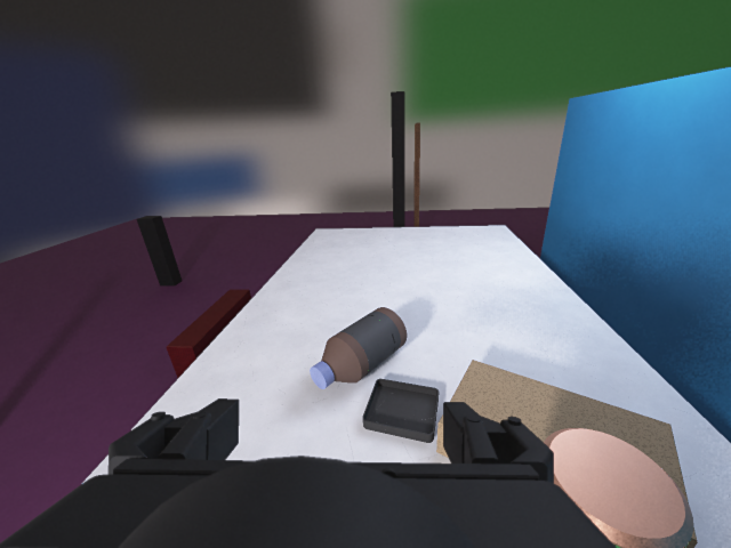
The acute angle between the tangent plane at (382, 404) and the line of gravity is 90°.
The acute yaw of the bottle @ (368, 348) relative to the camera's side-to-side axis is 47°.
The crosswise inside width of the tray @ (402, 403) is 6.4 cm.
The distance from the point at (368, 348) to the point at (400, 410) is 7.9 cm.
